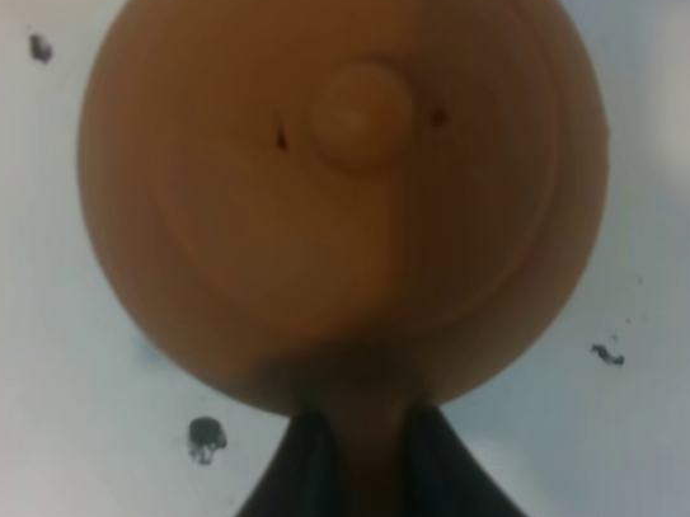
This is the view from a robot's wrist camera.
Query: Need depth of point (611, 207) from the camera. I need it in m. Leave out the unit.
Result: 0.213
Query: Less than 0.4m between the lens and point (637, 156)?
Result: yes
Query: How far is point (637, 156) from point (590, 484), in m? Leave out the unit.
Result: 0.090
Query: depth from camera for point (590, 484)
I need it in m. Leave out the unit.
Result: 0.209
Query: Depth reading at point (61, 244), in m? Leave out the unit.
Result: 0.195
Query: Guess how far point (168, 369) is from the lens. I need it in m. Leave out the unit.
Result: 0.196
